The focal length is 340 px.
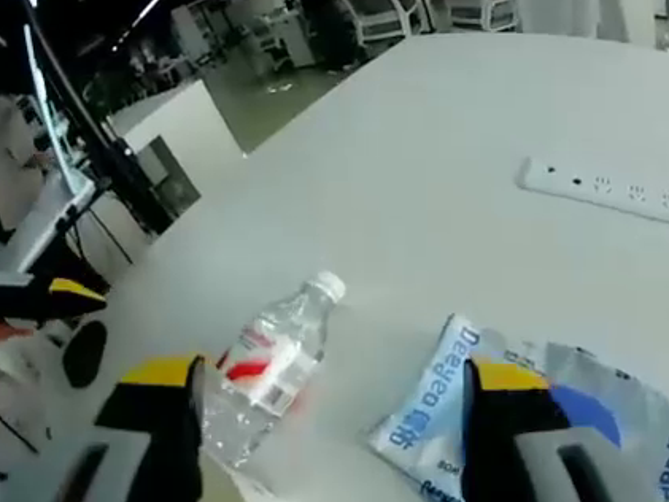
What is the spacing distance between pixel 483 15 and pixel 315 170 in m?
2.247

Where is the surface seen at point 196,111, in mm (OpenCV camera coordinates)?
(-793, -780, 1664)

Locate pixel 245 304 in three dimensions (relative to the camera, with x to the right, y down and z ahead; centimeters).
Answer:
(-8.9, 5.5, 32.6)

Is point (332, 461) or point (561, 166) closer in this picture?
point (332, 461)

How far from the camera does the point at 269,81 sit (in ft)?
12.635

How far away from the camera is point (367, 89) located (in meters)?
0.602

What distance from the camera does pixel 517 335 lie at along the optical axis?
210 millimetres

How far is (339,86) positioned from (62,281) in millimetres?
654

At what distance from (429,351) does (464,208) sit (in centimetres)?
15.1

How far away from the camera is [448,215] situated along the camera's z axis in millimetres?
312

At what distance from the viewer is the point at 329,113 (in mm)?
580

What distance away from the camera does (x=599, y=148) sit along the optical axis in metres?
0.286

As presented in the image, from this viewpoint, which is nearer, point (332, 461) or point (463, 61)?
point (332, 461)

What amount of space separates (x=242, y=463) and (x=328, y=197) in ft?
0.993

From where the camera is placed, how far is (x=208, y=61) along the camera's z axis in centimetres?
450.7

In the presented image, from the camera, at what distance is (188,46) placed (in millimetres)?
4229

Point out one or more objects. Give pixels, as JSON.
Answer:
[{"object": "white power strip", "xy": [633, 200]}]
